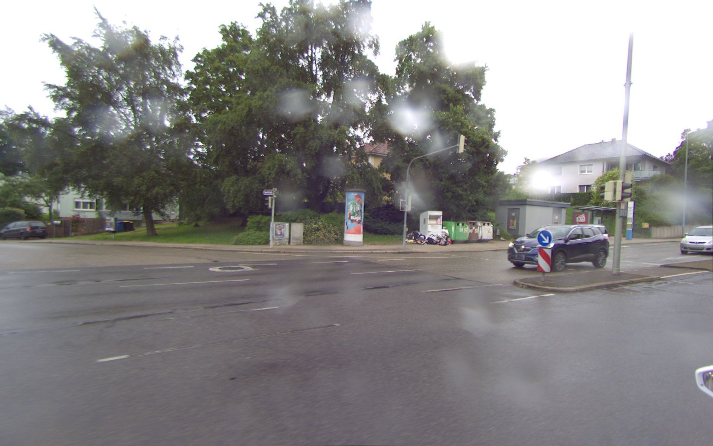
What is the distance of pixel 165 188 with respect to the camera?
27.1 m

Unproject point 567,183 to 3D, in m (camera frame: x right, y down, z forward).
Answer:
(31.25, -6.07, 54.71)

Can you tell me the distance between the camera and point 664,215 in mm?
36874

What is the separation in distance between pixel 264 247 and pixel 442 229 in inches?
501

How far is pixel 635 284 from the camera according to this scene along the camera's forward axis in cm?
980

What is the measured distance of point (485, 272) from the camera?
11646 mm

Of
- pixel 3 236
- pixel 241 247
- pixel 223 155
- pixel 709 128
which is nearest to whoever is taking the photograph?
pixel 241 247

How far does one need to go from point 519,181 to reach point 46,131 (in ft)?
185

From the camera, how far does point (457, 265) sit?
13.6 meters

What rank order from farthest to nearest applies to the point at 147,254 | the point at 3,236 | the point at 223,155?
the point at 3,236 → the point at 223,155 → the point at 147,254

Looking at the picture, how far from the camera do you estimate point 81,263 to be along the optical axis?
11984mm

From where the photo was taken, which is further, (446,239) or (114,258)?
(446,239)

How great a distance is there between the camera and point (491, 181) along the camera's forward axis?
3232 centimetres

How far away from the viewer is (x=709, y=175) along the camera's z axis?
4503cm

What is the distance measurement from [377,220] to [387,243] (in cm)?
826

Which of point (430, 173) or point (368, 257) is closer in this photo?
point (368, 257)

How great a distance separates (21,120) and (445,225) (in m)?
28.8

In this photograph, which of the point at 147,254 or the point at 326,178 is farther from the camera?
the point at 326,178

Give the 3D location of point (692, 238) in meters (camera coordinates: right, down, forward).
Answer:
(19.27, 0.72, 21.14)

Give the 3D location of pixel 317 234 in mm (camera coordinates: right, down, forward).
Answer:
(-2662, 530, 23237)

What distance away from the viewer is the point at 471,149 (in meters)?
27.4

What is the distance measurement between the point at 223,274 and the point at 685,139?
6047cm

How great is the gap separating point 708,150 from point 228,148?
5531cm
